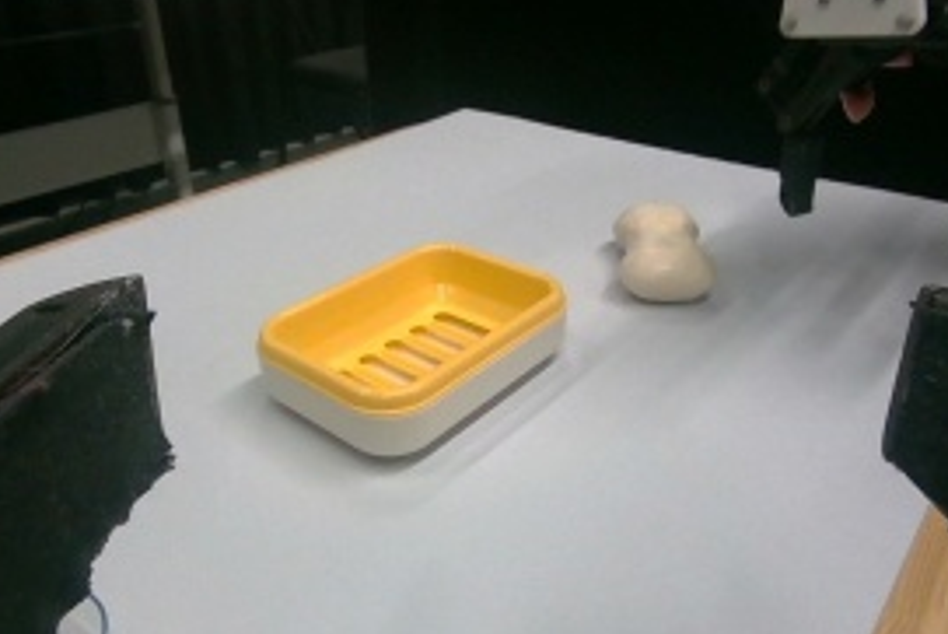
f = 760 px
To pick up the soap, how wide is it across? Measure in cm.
4.5
